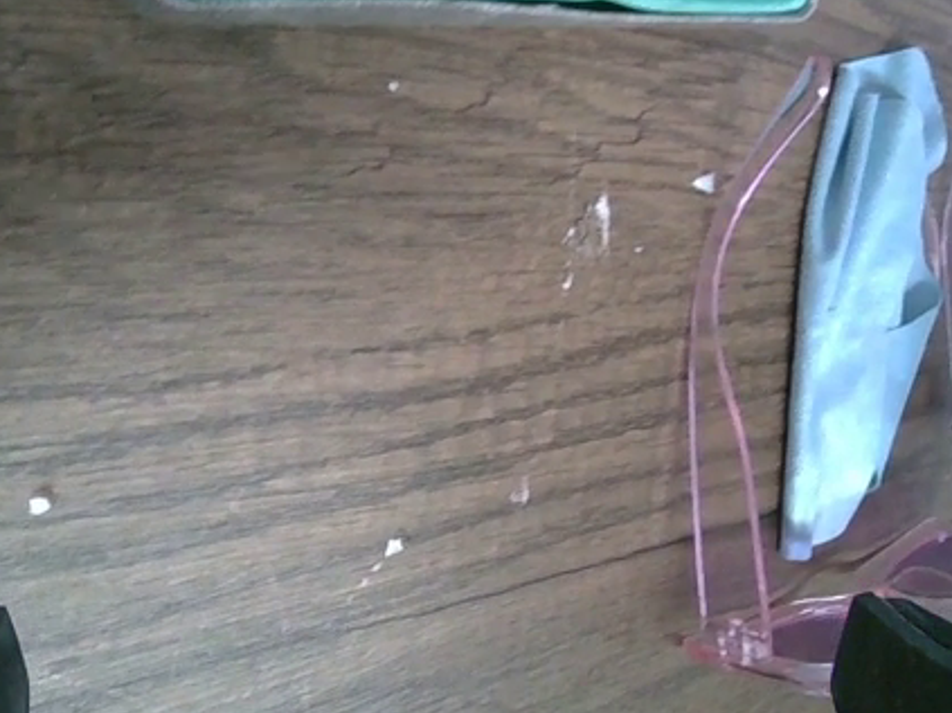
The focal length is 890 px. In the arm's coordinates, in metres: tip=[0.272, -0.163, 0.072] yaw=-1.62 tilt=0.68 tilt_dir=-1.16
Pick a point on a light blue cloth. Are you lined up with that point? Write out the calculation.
Light blue cloth: at (869, 293)
Where the gripper would land, going straight down: (197, 493)
Gap right in the picture ≈ 0.205 m
Gap up in the picture ≈ 0.020 m
Picture right, in the arm's axes = (cos(yaw), sin(yaw)) = (cos(-1.62), sin(-1.62)) = (-0.049, -0.999)
Picture up, in the arm's axes = (-sin(yaw), cos(yaw)) = (0.999, -0.049)
Move = gap right · picture right + gap up · picture up = 0.205 · (-0.049, -0.999) + 0.020 · (0.999, -0.049) = (0.010, -0.206) m
Target = tip + move = (0.272, -0.163) + (0.010, -0.206) = (0.282, -0.369) m
Distance to move = √(0.010² + (-0.206)²) = 0.206 m
Lined up (within 0.02 m)? 0.206 ≥ 0.02, so no
